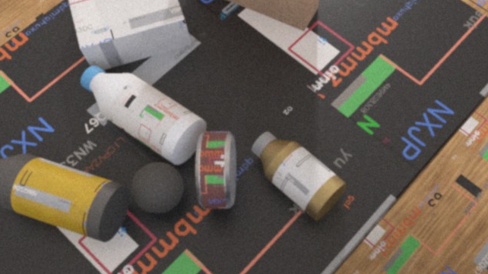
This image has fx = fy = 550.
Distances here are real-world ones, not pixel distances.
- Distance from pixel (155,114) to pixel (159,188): 86 millimetres
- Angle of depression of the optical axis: 64 deg
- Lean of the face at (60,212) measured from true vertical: 48 deg
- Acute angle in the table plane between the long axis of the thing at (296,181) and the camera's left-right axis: 45 deg
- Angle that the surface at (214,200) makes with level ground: 73 deg
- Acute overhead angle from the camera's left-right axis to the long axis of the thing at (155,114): 37 deg
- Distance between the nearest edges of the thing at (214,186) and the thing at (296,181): 19 millimetres
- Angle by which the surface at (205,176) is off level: 31 deg
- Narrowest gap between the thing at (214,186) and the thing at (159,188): 21 millimetres
